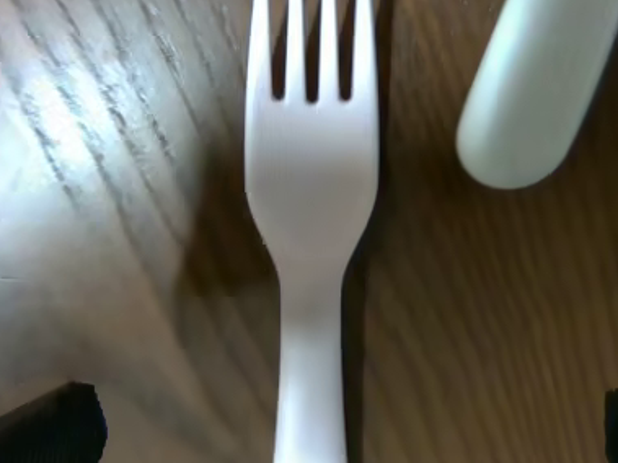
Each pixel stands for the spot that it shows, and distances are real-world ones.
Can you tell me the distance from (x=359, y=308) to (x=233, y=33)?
64 millimetres

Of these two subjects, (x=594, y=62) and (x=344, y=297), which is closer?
(x=594, y=62)

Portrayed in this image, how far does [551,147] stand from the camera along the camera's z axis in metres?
0.101

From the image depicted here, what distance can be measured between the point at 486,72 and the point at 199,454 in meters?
0.114

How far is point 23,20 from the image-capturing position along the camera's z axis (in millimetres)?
98

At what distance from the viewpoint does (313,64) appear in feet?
0.326

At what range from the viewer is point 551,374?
12.7 cm

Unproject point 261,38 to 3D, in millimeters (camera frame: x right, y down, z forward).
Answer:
(-8, -35, 97)

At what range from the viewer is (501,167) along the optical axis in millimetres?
104

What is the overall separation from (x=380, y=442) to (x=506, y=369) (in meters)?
0.038

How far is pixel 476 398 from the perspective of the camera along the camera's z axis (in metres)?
0.130

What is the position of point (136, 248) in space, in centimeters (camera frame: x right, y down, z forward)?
(-3.6, 0.4, 11.5)

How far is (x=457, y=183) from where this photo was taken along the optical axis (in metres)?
0.108

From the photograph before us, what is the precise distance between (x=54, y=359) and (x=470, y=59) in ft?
0.370

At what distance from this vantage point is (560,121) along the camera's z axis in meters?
0.100

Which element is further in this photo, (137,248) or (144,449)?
(144,449)

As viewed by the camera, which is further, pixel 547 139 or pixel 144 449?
pixel 144 449

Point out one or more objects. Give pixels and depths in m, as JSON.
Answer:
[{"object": "fork", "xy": [307, 191], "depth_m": 0.107}, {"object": "white handle", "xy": [547, 64], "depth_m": 0.097}]
